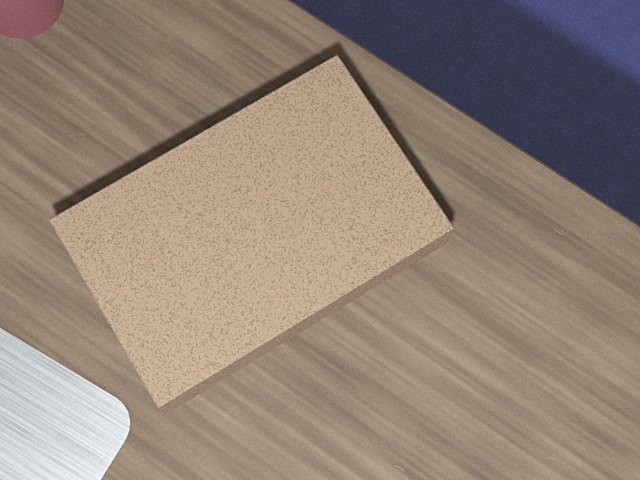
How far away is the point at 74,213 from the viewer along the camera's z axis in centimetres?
57.9

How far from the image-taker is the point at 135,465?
1.890ft

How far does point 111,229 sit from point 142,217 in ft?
0.055

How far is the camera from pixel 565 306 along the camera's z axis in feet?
1.961

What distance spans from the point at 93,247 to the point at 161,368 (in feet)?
0.235

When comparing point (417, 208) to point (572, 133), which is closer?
point (417, 208)

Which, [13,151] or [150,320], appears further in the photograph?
[13,151]

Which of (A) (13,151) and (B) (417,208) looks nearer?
(B) (417,208)

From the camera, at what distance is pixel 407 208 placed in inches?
22.85

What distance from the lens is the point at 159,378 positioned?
558 mm

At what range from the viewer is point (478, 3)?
1342mm

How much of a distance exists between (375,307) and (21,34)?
248mm

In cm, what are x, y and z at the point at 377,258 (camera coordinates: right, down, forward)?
(2.9, 0.9, 57.3)

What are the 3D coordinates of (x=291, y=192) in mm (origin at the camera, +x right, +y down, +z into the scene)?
(-15, -24, 582)

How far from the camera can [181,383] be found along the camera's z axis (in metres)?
0.557

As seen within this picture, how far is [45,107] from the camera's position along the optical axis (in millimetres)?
626

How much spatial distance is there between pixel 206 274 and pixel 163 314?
29 mm

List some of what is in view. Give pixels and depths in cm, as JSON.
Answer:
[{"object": "box", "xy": [251, 232], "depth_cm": 57.7}]
